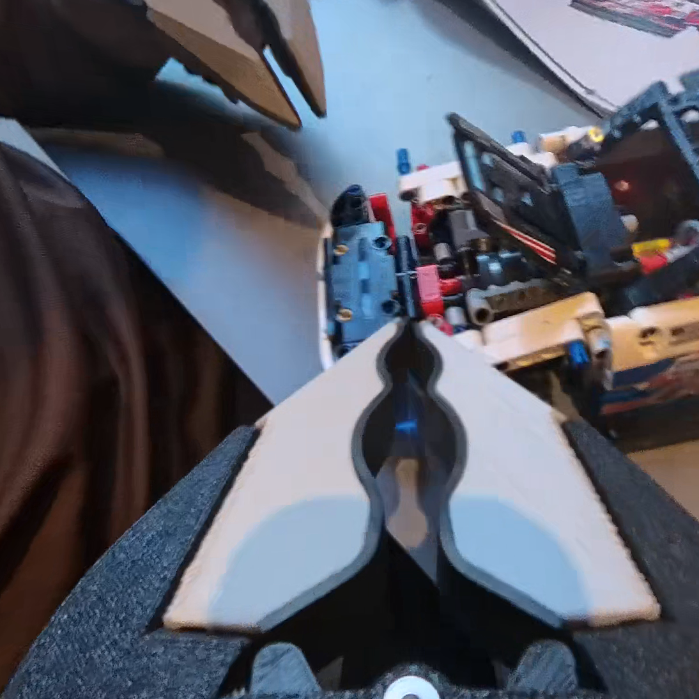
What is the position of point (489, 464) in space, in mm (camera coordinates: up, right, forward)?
(-20, 25, 84)

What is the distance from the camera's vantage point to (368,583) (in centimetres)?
6.8

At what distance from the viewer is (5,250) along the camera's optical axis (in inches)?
9.28

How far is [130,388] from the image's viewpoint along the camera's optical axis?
0.24m

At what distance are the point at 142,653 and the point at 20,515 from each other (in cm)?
16.4

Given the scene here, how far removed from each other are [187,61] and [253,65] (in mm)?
30

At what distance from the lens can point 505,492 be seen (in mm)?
78

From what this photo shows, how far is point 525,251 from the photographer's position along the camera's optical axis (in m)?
0.15

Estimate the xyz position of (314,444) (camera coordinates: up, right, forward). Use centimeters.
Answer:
(-1.7, -0.5, 9.2)

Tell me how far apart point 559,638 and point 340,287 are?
15.3 cm

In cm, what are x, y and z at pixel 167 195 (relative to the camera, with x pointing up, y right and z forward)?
(8.3, -9.7, 30.9)

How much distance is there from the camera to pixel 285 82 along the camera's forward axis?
1.103 feet

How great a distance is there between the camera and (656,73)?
0.26 metres

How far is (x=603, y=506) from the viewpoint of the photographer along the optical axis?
73mm

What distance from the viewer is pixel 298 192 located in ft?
0.94

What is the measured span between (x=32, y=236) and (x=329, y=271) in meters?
0.14
